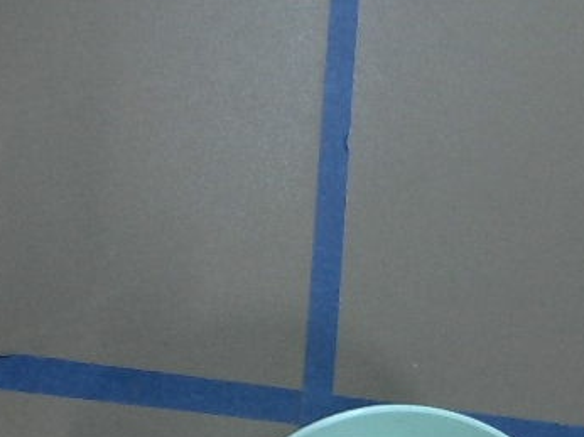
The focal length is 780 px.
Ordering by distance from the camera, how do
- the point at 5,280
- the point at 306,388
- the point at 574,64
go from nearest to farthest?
the point at 5,280
the point at 306,388
the point at 574,64

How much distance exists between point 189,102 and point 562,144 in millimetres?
131

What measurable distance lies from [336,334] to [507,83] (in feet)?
0.354

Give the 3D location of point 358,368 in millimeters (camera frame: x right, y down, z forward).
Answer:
(20, 45, 237)

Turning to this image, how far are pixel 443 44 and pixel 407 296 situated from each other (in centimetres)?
8.7

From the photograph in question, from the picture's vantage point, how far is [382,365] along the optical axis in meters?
0.240

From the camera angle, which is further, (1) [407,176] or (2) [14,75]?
(1) [407,176]

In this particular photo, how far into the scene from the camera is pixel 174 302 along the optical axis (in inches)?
8.68

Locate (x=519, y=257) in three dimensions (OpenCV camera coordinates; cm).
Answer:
(7.4, 1.3, 26.6)

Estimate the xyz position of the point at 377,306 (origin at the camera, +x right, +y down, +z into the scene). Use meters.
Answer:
(0.026, 0.027, 0.243)

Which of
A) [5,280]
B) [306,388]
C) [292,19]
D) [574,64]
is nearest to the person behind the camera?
[5,280]

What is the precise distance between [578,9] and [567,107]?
0.125 ft

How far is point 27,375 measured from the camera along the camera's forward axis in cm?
20.1

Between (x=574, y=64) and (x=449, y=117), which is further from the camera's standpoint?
(x=574, y=64)

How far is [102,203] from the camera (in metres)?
0.219

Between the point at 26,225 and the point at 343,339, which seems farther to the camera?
the point at 343,339

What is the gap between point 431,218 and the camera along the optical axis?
25.7cm

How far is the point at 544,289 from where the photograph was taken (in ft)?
0.875

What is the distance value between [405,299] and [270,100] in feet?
0.244

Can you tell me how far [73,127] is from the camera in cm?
22.1

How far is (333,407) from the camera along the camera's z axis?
231 millimetres

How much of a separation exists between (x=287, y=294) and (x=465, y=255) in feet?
0.204

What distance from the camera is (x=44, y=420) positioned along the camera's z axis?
201 millimetres
